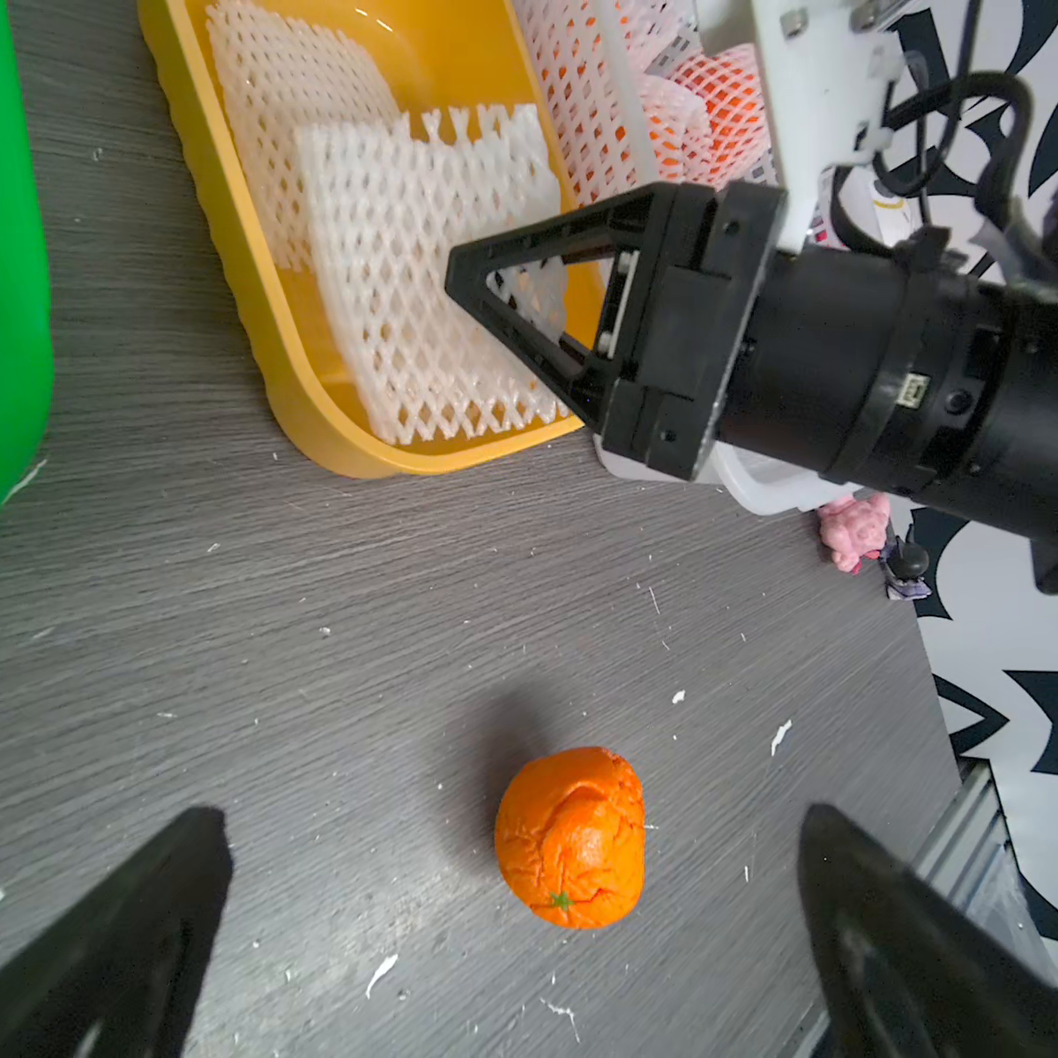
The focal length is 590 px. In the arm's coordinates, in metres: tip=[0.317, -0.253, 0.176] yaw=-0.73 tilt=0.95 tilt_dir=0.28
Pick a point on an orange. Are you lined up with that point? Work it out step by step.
Orange: pixel (573, 813)
Going straight down, the gripper lands at: (244, 766)
Error right in the picture ≈ 0.111 m
Error up in the picture ≈ -0.019 m
Picture right, in the arm's axes = (cos(yaw), sin(yaw)) = (cos(-0.73), sin(-0.73)) = (0.745, -0.667)
Picture up, in the arm's axes = (-sin(yaw), cos(yaw)) = (0.667, 0.745)
Move = error right * picture right + error up * picture up = 0.111 * (0.745, -0.667) + (-0.019) * (0.667, 0.745) = (0.070, -0.088) m
Goal = tip + move = (0.317, -0.253) + (0.070, -0.088) = (0.387, -0.341) m
Distance to move = sqrt(0.070^2 + (-0.088)^2) = 0.112 m
Lined up (within 0.02 m)? 0.112 >= 0.02, so no
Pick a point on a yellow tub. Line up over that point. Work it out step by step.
Yellow tub: pixel (450, 60)
Going straight down, the gripper lands at: (244, 766)
Error right in the picture ≈ 0.052 m
Error up in the picture ≈ 0.309 m
Picture right, in the arm's axes = (cos(yaw), sin(yaw)) = (cos(-0.73), sin(-0.73)) = (0.745, -0.667)
Picture up, in the arm's axes = (-sin(yaw), cos(yaw)) = (0.667, 0.745)
Move = error right * picture right + error up * picture up = 0.052 * (0.745, -0.667) + 0.309 * (0.667, 0.745) = (0.245, 0.196) m
Goal = tip + move = (0.317, -0.253) + (0.245, 0.196) = (0.562, -0.057) m
Distance to move = sqrt(0.245^2 + 0.196^2) = 0.314 m
Lined up before moving (within 0.02 m)? 0.314 >= 0.02, so no
